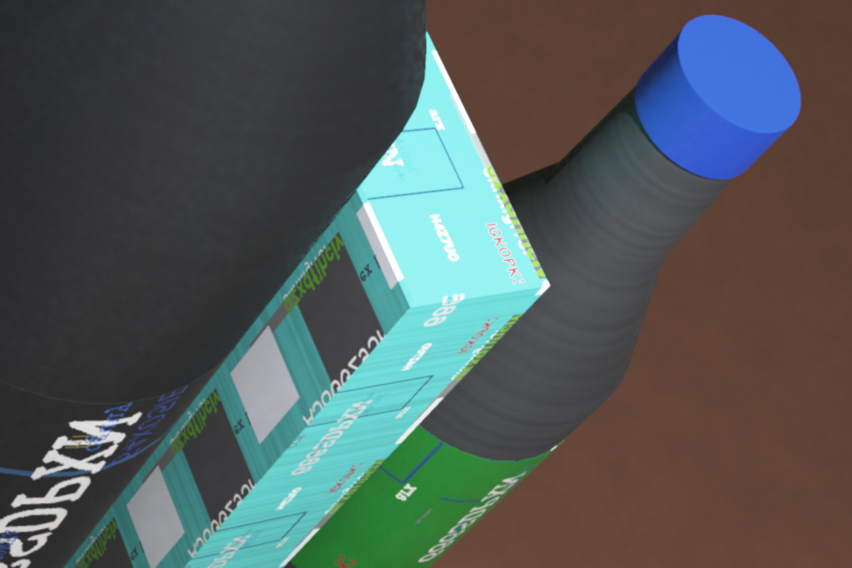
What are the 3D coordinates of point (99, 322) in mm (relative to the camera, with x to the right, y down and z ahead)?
(-60, 7, 408)

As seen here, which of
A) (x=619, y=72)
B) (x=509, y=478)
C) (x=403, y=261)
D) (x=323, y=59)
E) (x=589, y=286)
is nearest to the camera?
(x=323, y=59)

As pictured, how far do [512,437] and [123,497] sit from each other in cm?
10.4

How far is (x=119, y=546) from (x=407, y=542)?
73 millimetres

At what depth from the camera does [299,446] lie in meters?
0.490

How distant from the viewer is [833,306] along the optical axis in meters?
2.187

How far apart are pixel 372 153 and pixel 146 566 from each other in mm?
191

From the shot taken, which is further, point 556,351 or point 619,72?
point 619,72

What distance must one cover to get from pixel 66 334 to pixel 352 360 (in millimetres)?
73

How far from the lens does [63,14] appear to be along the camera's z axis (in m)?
0.365

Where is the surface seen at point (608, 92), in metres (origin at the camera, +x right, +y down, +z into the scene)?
(0.181, -0.190, 2.202)

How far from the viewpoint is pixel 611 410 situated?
6.482ft

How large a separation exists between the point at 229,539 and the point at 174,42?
7.63 inches

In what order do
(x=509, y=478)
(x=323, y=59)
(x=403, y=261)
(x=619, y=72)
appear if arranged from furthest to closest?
1. (x=619, y=72)
2. (x=509, y=478)
3. (x=403, y=261)
4. (x=323, y=59)

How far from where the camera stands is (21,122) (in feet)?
1.235

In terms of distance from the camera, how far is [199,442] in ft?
1.704

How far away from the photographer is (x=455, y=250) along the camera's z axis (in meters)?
0.457

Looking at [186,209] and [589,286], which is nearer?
[186,209]

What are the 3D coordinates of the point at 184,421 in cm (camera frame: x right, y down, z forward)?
(-5.7, 3.2, 52.4)

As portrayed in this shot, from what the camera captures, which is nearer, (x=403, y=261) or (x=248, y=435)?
(x=403, y=261)

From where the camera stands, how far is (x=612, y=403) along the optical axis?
6.498 feet

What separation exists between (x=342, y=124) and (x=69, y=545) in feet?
0.538

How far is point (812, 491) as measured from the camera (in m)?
2.038
